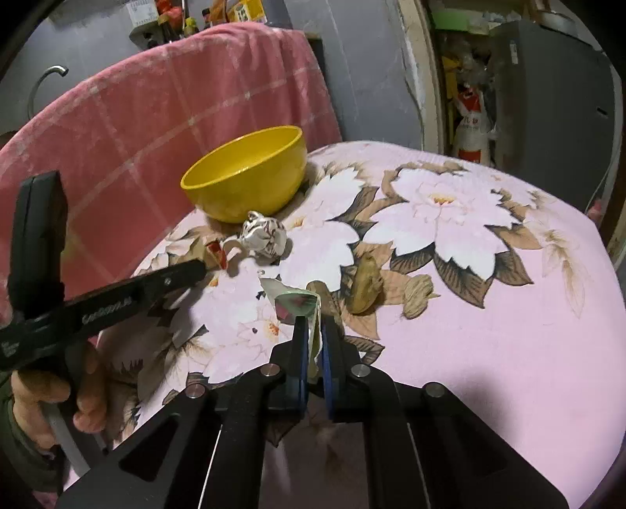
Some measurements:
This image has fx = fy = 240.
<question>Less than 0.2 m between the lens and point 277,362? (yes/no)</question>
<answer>yes</answer>
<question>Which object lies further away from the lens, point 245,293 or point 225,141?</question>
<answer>point 225,141</answer>
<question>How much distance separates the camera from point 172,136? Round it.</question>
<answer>approximately 0.23 m</answer>
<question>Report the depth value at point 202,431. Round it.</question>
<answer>approximately 0.05 m</answer>
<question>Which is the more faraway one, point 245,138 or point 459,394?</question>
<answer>point 245,138</answer>
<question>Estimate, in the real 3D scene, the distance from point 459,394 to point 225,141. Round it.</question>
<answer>approximately 0.37 m</answer>
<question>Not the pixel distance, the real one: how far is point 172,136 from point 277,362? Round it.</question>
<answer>approximately 0.29 m</answer>
